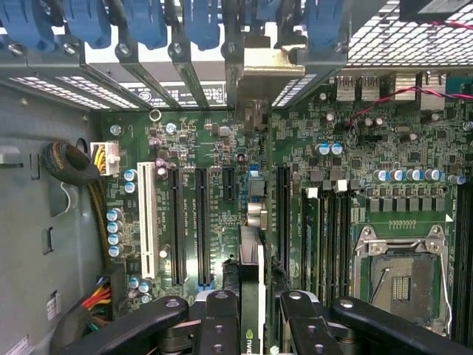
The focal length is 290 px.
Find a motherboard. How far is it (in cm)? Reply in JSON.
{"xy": [347, 192], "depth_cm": 21.3}
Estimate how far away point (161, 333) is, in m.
0.09
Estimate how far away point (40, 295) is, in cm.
15.7
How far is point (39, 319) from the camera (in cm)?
15.6
